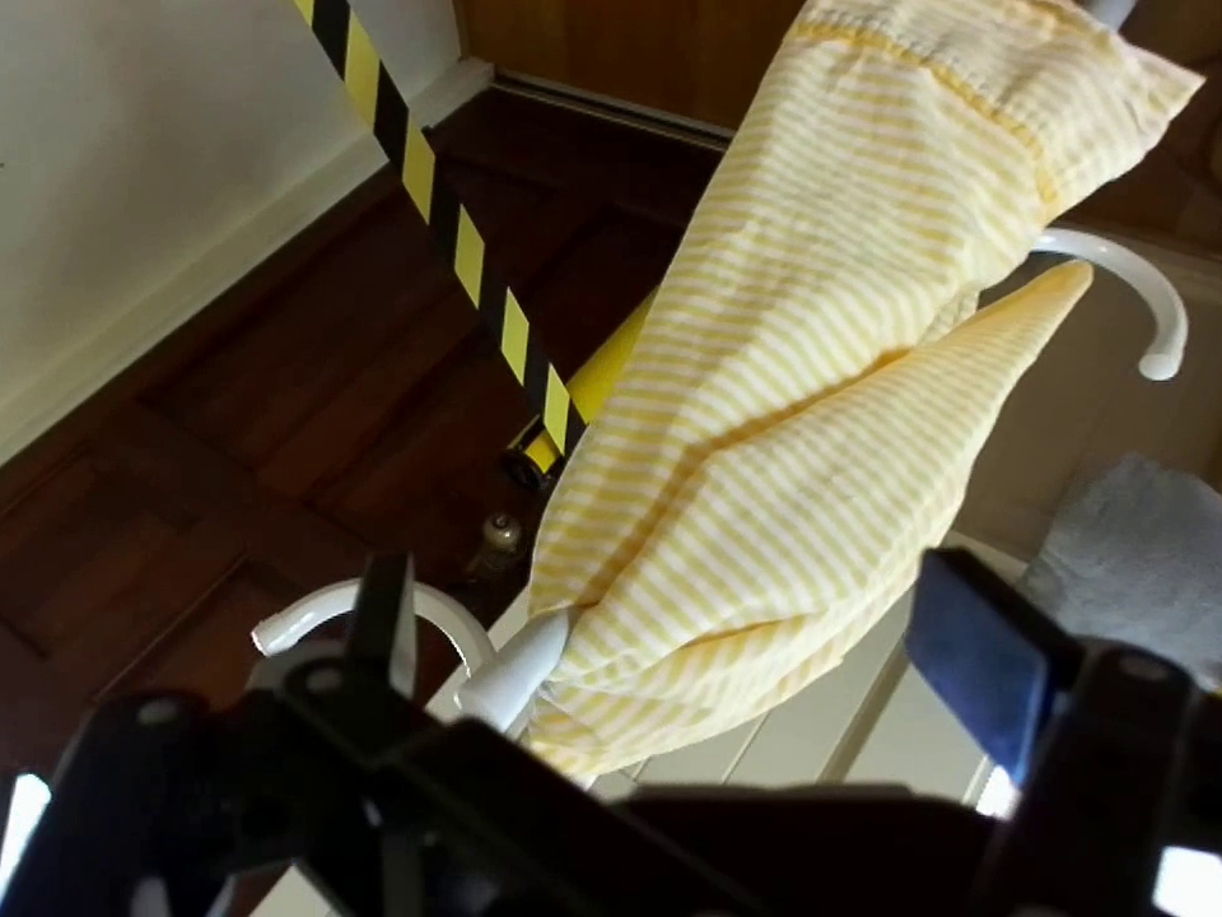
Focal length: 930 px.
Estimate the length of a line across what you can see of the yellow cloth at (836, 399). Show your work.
Physical span ≈ 13.2 cm
Edge pixels: (657, 299), (969, 473)
Apparent span = √((969 − 657)² + (473 − 299)²) = 357 px
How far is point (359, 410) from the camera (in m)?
1.49
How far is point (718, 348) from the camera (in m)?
0.33
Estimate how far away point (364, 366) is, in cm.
155.7
